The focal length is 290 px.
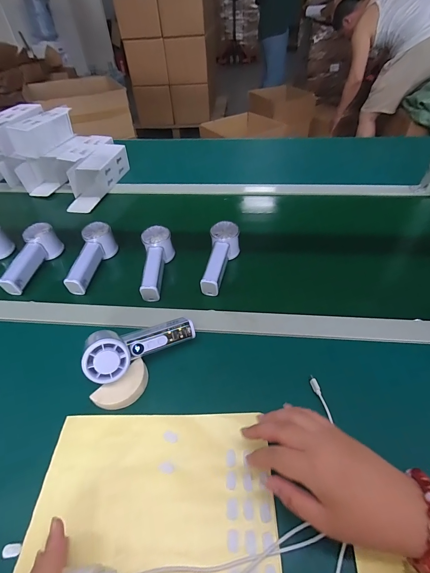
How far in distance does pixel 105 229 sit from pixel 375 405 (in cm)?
57.5

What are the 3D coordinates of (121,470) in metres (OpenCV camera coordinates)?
(-0.105, 0.207, 0.325)

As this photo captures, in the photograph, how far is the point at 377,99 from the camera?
1.875 metres

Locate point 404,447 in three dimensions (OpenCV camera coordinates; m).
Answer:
(0.275, 0.232, 0.419)

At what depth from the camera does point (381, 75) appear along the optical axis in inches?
71.77

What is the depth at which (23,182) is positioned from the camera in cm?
79.5

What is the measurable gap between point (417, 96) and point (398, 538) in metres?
2.207

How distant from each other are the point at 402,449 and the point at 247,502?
265mm

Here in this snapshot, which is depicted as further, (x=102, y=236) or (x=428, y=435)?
(x=102, y=236)

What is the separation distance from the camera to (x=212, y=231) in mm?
556

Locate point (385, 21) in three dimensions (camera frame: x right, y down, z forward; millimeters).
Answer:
(987, -1532, 1678)

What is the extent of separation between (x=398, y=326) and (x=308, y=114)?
2.306m

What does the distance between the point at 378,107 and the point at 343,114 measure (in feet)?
1.122

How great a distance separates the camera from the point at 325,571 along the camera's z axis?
0.270m

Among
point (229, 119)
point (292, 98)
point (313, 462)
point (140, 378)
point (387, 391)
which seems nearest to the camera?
point (313, 462)

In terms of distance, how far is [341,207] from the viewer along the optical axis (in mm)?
901

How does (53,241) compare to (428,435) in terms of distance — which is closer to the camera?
(428,435)

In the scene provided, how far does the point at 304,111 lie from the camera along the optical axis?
2274 mm

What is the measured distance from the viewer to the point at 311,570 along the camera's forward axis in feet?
0.887

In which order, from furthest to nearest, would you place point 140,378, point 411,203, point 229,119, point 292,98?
point 292,98 > point 229,119 > point 411,203 > point 140,378

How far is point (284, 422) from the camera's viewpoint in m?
0.284

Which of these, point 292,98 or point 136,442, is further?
point 292,98

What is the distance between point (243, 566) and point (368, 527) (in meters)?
0.131
